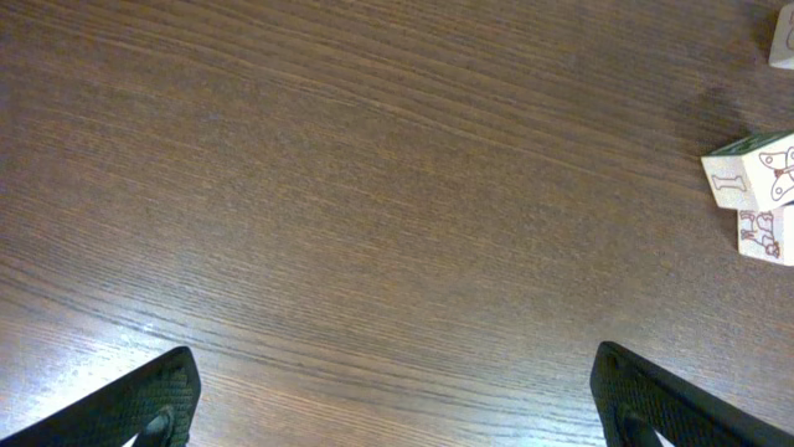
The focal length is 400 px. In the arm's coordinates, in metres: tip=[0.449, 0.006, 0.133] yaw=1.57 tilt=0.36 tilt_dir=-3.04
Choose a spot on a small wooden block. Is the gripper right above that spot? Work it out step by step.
Small wooden block: at (764, 225)
Going straight down, the gripper lands at: (405, 257)
Gap right in the picture ≈ 0.184 m
Gap up in the picture ≈ 0.023 m
Picture right, in the arm's axes = (cos(yaw), sin(yaw)) = (cos(1.57), sin(1.57)) = (0.001, 1.000)
Picture up, in the arm's axes = (-sin(yaw), cos(yaw)) = (-1.000, 0.001)
Move = gap right × picture right + gap up × picture up = 0.184 × (0.001, 1.000) + 0.023 × (-1.000, 0.001) = (-0.023, 0.184) m
Goal = tip + move = (0.449, 0.006) + (-0.023, 0.184) = (0.426, 0.190) m
Distance to move = √((-0.023)² + 0.184²) = 0.185 m
Lined up (within 0.02 m)? 0.185 ≥ 0.02, so no
